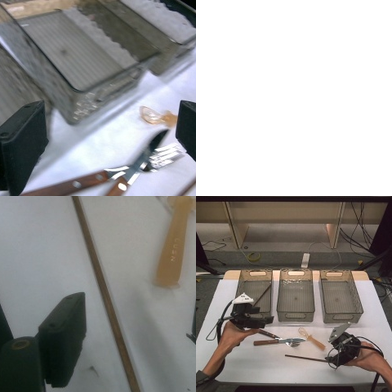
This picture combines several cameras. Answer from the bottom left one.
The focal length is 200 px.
the amber plastic utensil at (174, 247) range from camera: 0.14 m
dist the spot at pixel (146, 268) to the amber plastic utensil at (174, 247): 0.03 m
the spot at pixel (146, 268) camera depth: 0.16 m
real distance the spot at pixel (92, 380) to the spot at pixel (2, 199): 0.17 m
far object the spot at pixel (103, 346) vs the spot at pixel (2, 199): the spot at pixel (2, 199)
